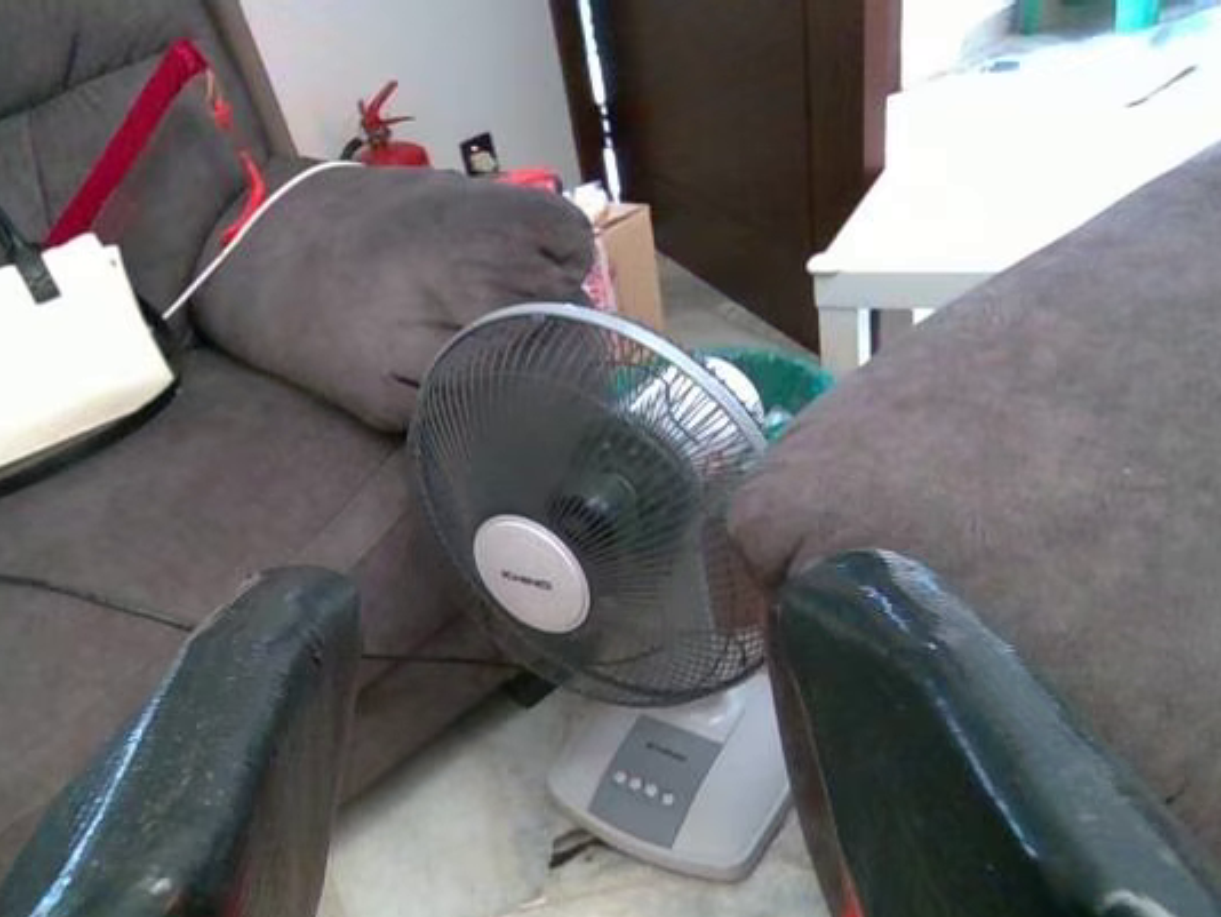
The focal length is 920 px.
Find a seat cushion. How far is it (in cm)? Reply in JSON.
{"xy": [1039, 444], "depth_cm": 40.8}
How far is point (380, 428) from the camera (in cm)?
83.5
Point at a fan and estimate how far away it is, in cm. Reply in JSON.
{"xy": [581, 456], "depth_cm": 64.1}
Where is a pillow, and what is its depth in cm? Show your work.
Position in the image: (357, 275)
Opposite edges: (264, 369), (514, 188)
Span in pixels = √((514 - 264)² + (369 - 188)²) = 309 px
Actual span ≈ 31.4 cm
Distance from the camera = focal length × actual span / span in pixels = 920 × 31.4 / 309 = 93.5 cm
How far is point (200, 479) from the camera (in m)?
0.831
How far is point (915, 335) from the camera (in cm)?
50.6
